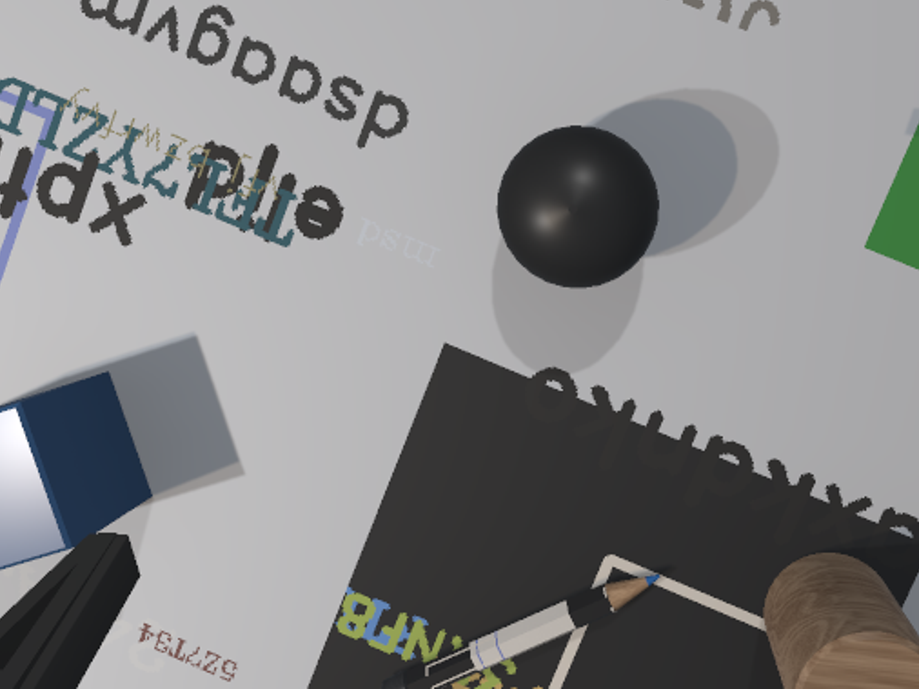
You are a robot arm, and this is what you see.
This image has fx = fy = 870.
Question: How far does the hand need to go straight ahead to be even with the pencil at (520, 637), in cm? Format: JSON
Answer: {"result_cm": 11.9}

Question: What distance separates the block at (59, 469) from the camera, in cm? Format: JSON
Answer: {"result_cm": 25.7}

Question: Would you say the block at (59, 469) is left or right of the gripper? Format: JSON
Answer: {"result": "left"}

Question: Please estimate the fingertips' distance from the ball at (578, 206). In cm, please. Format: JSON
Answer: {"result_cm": 13.7}

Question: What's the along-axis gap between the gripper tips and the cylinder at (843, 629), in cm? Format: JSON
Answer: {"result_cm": 8.7}

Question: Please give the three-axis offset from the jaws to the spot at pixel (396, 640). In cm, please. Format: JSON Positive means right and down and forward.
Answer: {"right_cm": -5.9, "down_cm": 17.1, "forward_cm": 12.8}

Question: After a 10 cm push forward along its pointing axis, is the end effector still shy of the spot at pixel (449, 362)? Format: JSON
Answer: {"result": true}

